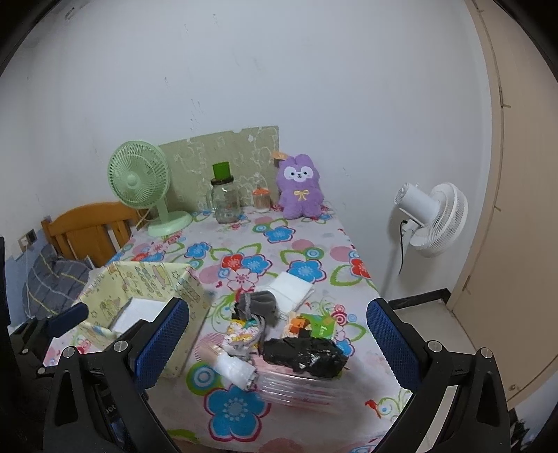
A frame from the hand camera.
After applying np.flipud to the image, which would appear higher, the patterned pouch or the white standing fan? the patterned pouch
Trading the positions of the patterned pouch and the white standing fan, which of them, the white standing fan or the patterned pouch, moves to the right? the patterned pouch
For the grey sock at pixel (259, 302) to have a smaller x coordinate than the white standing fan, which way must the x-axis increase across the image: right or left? right
